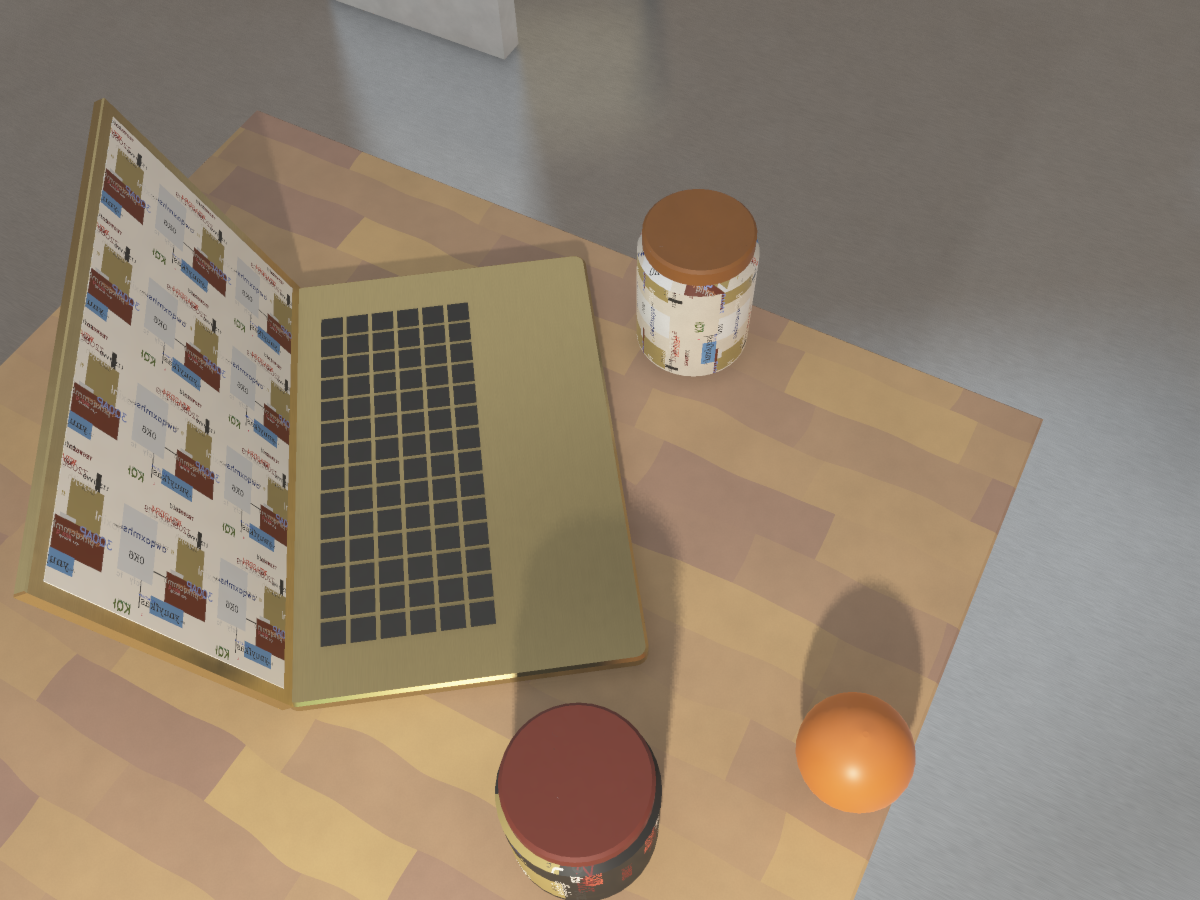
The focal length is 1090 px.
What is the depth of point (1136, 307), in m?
1.690
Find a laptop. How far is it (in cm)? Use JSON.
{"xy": [321, 460], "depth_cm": 75.5}
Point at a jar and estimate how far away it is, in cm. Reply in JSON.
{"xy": [579, 801], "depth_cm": 54.3}
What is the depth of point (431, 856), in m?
0.628
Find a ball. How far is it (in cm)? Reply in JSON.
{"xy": [855, 752], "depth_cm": 58.9}
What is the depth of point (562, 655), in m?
0.677
